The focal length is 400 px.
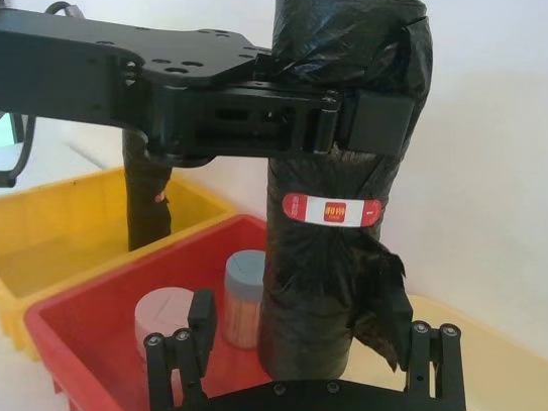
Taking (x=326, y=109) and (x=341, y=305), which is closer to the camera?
(x=326, y=109)

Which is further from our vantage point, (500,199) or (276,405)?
(500,199)

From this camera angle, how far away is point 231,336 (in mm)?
361

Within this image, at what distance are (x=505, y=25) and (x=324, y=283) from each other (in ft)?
0.66

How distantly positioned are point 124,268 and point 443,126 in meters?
0.28

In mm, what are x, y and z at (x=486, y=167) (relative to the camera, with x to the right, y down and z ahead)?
(146, -26, 271)

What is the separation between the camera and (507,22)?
0.24 metres

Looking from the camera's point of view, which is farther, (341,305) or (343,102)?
(341,305)

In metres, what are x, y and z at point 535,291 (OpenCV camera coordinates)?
(0.188, 0.062, 0.281)

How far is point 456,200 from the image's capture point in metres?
0.29

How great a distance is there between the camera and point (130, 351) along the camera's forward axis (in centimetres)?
34.6

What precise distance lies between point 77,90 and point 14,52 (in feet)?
0.06

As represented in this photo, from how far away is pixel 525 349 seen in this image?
297mm

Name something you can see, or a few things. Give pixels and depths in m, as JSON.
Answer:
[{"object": "garbage bag", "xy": [345, 29], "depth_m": 0.121}]

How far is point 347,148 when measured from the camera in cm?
13.5

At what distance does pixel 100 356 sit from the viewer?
337mm

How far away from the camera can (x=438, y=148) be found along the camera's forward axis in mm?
289

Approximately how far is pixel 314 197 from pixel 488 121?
180mm
